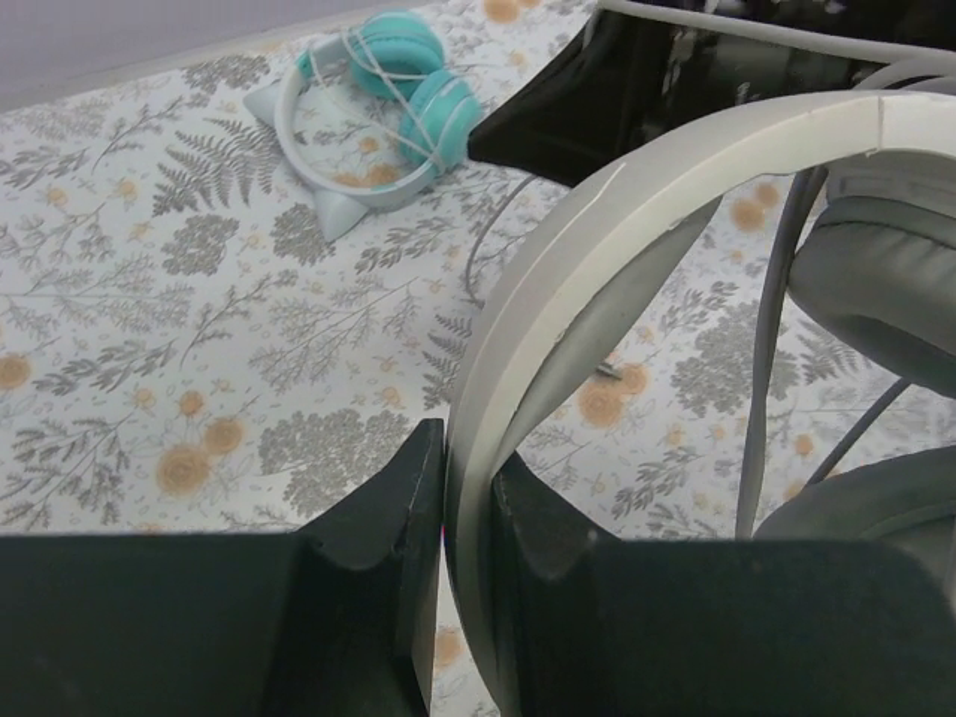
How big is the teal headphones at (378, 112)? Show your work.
True size ≈ 16.5 cm
Opposite edges: (292, 164), (448, 71)
Size in the image = √((448 − 292)² + (164 − 71)²) = 182 px
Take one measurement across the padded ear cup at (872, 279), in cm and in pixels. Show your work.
True size ≈ 4.0 cm
Opposite edges: (872, 199), (872, 359)
Size in the image = 359 − 199 = 160 px
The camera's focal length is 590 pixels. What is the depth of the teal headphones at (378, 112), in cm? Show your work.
Distance from the camera = focal length × true size / size in the image = 590 × 16.5 / 182 = 53.5 cm
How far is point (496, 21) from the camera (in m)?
0.65
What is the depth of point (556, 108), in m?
0.27
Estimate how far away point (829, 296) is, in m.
0.15
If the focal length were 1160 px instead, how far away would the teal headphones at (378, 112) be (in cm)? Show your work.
Distance from the camera = focal length × true size / size in the image = 1160 × 16.5 / 182 = 105.2 cm
